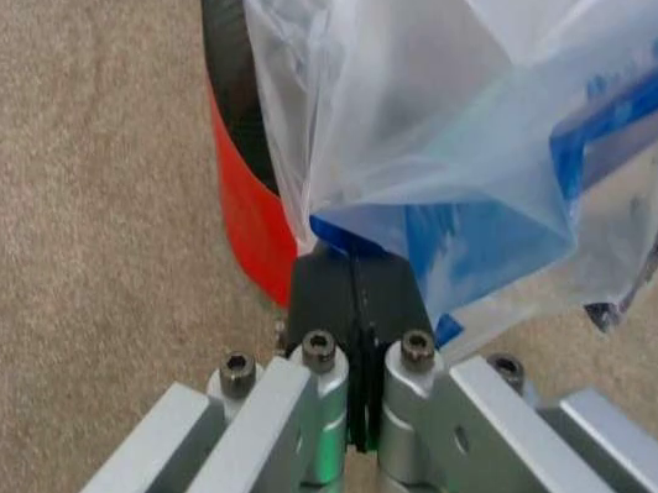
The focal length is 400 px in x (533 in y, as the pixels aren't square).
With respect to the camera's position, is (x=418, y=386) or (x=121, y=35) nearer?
(x=418, y=386)

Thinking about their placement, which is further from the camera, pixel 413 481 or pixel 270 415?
pixel 413 481

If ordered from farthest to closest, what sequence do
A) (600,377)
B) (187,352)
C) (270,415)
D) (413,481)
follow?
1. (600,377)
2. (187,352)
3. (413,481)
4. (270,415)

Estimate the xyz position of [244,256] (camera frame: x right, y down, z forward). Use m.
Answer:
(-0.071, 0.006, 0.333)

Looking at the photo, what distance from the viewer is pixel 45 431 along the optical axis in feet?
0.926

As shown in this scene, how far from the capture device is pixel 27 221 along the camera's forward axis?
323mm

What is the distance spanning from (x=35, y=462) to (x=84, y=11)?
32.4 centimetres

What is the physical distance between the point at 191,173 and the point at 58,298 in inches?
5.40

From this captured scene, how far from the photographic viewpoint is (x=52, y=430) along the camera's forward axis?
284 mm

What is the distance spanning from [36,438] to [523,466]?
0.336 m

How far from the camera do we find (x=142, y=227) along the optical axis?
0.348 meters

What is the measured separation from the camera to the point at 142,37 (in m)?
0.406

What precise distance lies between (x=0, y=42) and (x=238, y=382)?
0.436m

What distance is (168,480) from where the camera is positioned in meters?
0.066

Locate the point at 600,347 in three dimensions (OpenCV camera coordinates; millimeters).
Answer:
(282, 79, 430)

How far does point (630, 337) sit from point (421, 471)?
464 millimetres

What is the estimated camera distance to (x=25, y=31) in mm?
373

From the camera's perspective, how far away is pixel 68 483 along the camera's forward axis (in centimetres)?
27.7

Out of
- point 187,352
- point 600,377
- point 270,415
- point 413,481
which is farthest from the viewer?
point 600,377

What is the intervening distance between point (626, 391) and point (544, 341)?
93 millimetres

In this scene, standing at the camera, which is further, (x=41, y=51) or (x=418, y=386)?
(x=41, y=51)

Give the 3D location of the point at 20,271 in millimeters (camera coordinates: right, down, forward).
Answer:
(-250, 15, 309)

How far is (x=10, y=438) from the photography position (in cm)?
27.5
